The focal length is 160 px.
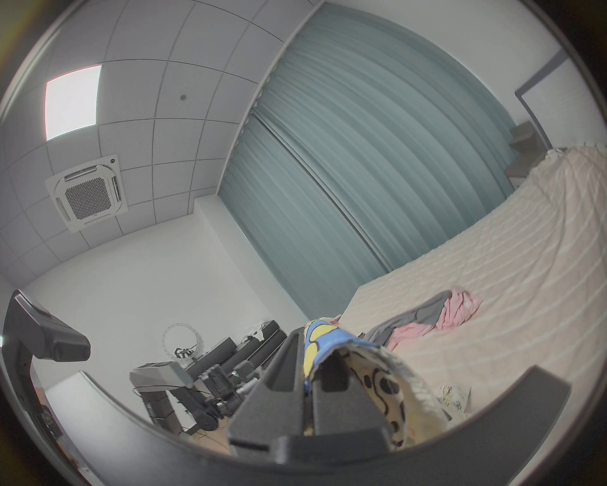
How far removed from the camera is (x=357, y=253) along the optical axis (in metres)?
1.644

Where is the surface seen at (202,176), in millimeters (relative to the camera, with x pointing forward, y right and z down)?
(2231, -1604, -1053)

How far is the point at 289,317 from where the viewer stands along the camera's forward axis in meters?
2.372

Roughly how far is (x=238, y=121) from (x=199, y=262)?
2186mm

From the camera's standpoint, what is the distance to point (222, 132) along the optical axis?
1.816 metres

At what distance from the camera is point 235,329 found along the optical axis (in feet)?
7.016

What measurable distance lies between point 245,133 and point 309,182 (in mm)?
1287

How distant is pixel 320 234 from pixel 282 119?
139.4 centimetres

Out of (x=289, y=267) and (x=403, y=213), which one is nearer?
(x=403, y=213)

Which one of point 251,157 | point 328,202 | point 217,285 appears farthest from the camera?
point 217,285

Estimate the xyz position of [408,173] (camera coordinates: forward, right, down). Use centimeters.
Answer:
(113.4, 85.8, -56.9)

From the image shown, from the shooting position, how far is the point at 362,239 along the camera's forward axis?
156.3cm

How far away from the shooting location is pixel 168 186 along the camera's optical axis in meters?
1.876

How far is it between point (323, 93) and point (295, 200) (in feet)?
3.865

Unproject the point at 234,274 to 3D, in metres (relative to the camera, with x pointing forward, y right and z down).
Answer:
(2.427, -1.092, 0.488)

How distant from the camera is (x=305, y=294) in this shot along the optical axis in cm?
231.5

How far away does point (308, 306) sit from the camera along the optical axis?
7.787ft

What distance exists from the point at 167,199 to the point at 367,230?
2.832 metres

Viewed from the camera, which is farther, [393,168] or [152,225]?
[152,225]

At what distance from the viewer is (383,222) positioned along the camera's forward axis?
4.573 feet

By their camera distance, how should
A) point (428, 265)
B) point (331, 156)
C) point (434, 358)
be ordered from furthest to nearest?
1. point (331, 156)
2. point (428, 265)
3. point (434, 358)

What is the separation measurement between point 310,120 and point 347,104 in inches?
15.99

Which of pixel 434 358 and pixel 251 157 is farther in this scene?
pixel 251 157
